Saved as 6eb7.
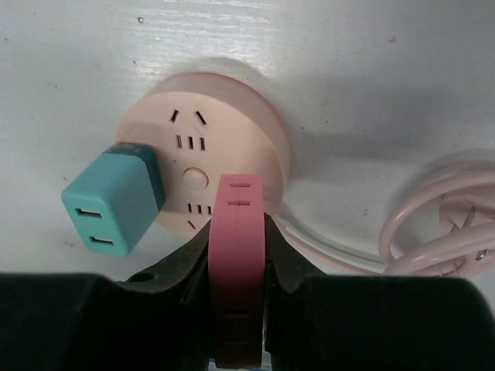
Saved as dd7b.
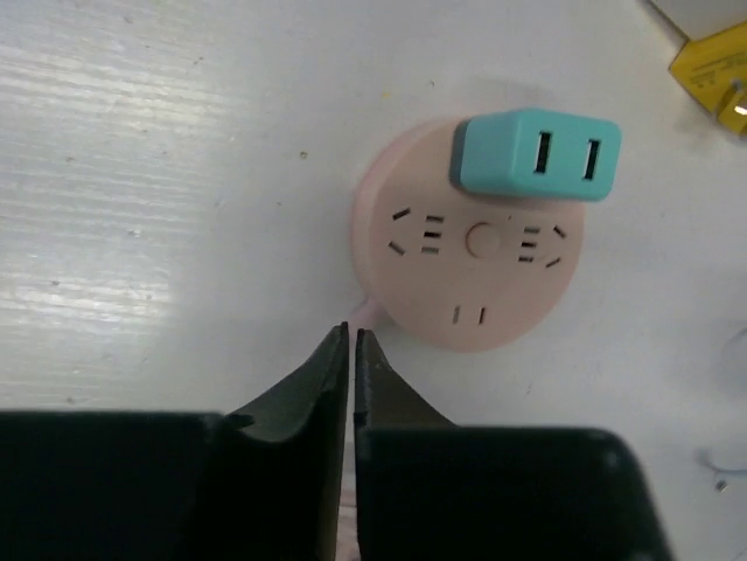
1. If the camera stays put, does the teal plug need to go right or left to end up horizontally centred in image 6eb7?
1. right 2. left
1
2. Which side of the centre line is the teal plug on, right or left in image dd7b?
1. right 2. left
1
